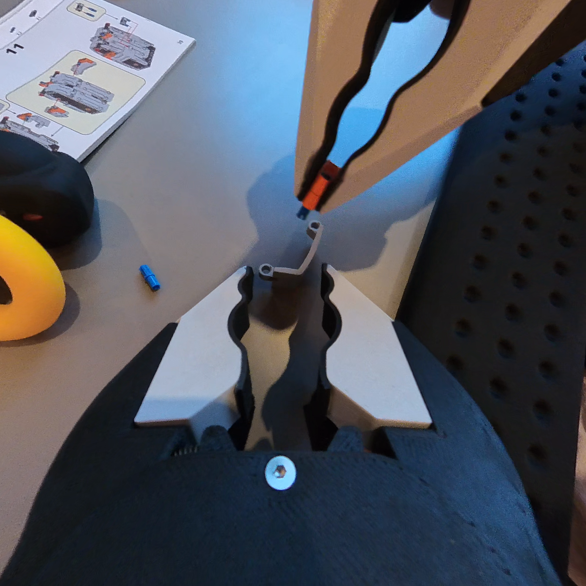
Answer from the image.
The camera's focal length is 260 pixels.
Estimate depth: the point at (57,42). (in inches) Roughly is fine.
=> 7
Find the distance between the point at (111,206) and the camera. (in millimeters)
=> 156
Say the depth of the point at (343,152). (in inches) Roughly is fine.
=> 8
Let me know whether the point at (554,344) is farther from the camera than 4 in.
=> yes
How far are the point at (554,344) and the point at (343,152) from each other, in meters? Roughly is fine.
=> 0.17
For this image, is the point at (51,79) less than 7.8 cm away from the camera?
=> no
